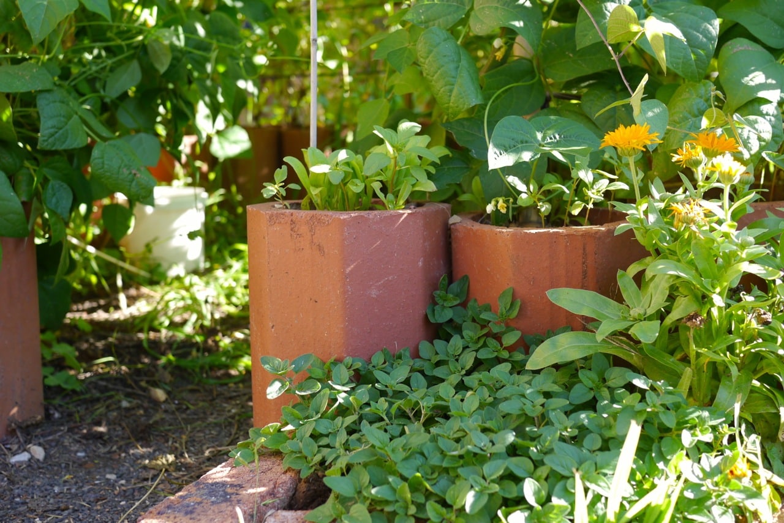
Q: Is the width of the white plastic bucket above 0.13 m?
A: yes
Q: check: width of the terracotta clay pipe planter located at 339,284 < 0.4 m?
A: yes
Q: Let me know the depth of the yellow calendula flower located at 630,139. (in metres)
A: 1.20
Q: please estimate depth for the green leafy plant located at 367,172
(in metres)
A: 1.32
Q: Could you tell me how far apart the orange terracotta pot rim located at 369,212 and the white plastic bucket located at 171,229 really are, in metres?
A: 1.20
